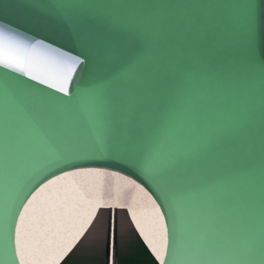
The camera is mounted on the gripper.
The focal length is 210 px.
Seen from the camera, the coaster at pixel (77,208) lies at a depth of 12.7 centimeters.
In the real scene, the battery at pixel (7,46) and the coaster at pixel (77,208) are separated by 9.7 centimeters, point to point.
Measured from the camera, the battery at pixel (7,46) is 9.6 centimeters away.
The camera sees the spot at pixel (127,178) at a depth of 12.8 centimeters.
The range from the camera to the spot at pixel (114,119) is 12.7 centimeters.
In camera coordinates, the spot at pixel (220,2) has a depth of 12.4 centimeters.
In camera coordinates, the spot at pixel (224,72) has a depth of 13.0 centimeters.
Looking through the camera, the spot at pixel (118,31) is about 12.1 centimeters away.
